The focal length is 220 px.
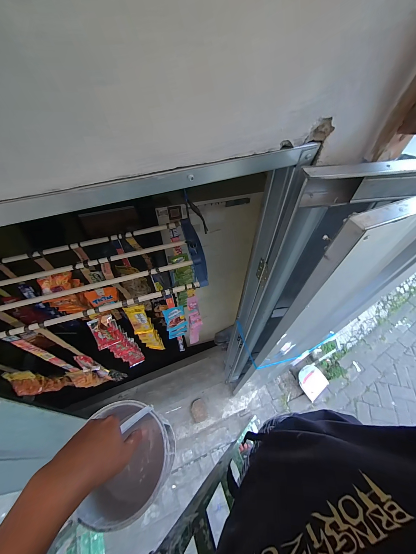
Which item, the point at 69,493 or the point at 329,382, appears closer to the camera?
the point at 69,493

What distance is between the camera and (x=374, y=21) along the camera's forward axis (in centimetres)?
28.4

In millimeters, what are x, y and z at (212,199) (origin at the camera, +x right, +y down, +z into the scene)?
(22, -326, 910)

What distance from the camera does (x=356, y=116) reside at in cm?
36.8

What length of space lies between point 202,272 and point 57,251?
501 millimetres

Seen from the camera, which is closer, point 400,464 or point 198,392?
point 400,464

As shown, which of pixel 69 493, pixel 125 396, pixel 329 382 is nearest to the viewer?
pixel 69 493

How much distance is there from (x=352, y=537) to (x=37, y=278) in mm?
933

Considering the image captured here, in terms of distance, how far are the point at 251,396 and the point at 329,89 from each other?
223.8 cm

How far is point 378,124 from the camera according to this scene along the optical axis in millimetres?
390

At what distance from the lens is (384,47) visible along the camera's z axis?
303 millimetres

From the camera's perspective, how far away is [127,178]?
31.1cm

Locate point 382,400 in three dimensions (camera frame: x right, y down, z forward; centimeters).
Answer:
(165.6, 116.5, 207.3)

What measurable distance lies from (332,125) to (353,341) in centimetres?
264.7

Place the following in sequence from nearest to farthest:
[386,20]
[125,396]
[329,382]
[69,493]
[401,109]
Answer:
[69,493], [386,20], [401,109], [125,396], [329,382]

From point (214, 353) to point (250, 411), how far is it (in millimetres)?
612

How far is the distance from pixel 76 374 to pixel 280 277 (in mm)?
968

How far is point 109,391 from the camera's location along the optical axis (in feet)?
5.931

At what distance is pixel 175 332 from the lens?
87.2cm

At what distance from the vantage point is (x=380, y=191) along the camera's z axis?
17.19 inches

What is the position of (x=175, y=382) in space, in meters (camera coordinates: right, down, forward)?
(-0.323, 1.042, 2.185)

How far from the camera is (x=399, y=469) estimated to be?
8.96 inches
